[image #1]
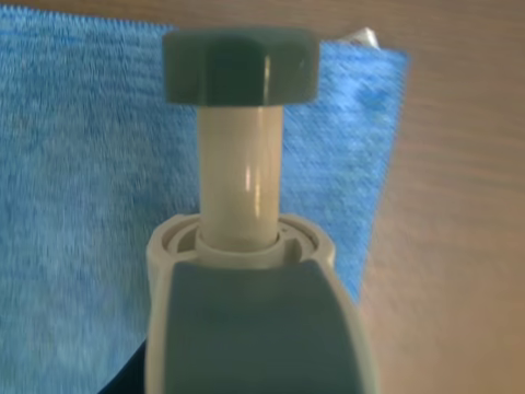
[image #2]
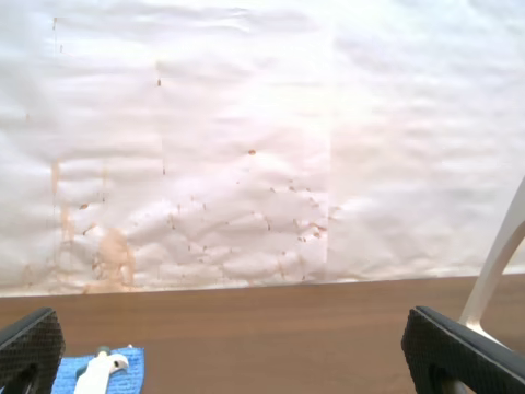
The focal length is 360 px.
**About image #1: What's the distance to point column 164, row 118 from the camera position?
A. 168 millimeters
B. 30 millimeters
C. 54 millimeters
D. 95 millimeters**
A.

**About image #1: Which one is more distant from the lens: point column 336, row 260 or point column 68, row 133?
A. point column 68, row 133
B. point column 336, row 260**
B.

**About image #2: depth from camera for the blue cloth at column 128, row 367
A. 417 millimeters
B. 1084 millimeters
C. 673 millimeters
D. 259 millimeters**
A.

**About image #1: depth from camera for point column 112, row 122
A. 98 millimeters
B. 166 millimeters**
B.

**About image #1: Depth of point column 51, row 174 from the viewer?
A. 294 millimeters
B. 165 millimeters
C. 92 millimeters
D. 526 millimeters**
B.

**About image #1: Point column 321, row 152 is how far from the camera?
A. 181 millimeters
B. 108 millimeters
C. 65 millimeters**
A.

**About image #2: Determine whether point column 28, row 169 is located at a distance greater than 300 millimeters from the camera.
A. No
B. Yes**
B.

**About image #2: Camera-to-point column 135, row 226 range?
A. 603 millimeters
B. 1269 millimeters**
A.

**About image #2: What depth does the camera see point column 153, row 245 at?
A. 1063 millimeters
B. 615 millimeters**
B.

